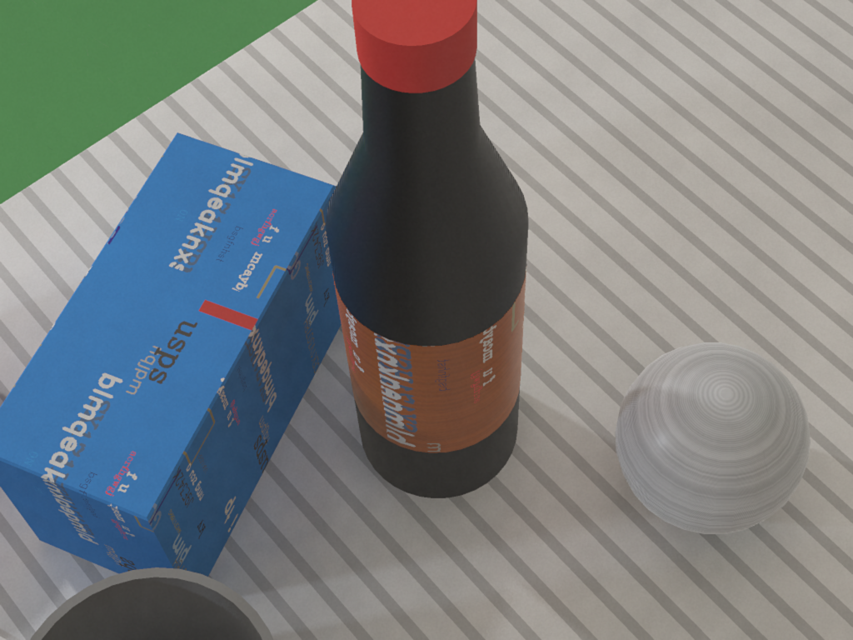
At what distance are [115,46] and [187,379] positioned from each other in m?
1.437

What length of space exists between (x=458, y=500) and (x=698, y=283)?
0.439ft

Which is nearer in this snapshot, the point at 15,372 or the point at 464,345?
the point at 464,345

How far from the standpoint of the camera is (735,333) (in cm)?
54.7

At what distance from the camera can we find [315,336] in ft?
1.730

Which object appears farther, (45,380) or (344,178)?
(45,380)

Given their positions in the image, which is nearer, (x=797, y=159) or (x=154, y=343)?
(x=154, y=343)

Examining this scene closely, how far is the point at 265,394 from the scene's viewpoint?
49.5 centimetres

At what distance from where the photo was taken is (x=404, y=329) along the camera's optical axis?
410 mm

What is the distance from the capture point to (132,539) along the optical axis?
45.6 centimetres

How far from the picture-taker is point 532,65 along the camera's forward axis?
24.39 inches

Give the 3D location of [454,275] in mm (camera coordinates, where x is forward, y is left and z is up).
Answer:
(391, -8, 12)

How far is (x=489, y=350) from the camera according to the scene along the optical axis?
43.1 cm

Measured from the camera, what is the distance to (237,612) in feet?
1.385

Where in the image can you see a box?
[174,364]

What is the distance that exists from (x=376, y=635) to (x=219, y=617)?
70 millimetres

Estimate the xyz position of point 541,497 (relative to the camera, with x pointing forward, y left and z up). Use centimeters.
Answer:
(51.5, -4.2, -6.5)

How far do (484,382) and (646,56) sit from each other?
234mm
